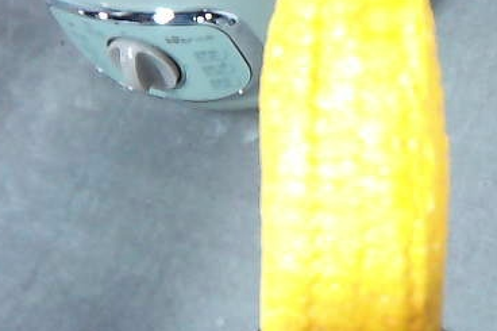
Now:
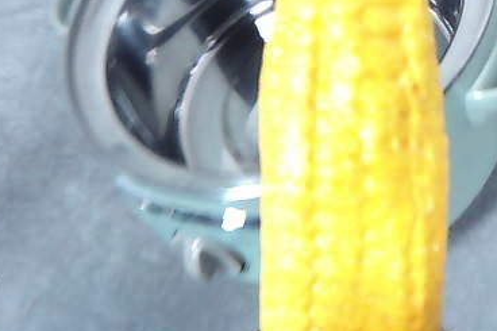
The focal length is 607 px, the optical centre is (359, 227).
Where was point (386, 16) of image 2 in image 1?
moved
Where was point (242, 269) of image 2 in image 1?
[179, 82]
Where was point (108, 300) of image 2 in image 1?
[47, 147]
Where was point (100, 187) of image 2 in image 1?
[26, 43]
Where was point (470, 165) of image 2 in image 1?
out of view
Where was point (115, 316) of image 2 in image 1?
[55, 161]
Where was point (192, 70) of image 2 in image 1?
out of view
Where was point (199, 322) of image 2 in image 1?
[140, 159]
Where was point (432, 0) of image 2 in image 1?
out of view
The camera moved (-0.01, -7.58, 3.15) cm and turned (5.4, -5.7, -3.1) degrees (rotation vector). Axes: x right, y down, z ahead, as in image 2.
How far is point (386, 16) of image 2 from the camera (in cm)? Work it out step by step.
Same point in image 1: it moved, so can't triangulate
Depth ≈ 10.0 cm
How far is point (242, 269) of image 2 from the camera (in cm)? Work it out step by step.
Same point in image 1: (179, 82)
Lens distortion: small
Without the rotation = (179, 82) rotated by (-5.4, 5.7, 3.1) degrees = (252, 136)
Shift in y = 136 - 269 = -133 px
Pixels from centre = 136 - 227 = -91 px
Depth = (focal length * move down - pixels from centre * move ahead) / shift = (607 * (-7.58) - (-91) * 3.15) / (-133) = (-4601.06 - (-286.65)) / (-133) = -4314.41 / (-133) = 32.4 cm
